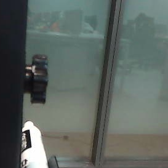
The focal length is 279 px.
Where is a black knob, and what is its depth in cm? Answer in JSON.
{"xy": [37, 77], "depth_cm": 11.7}
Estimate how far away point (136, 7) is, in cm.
150.8
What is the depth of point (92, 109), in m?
1.681
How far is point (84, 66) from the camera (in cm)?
158.0
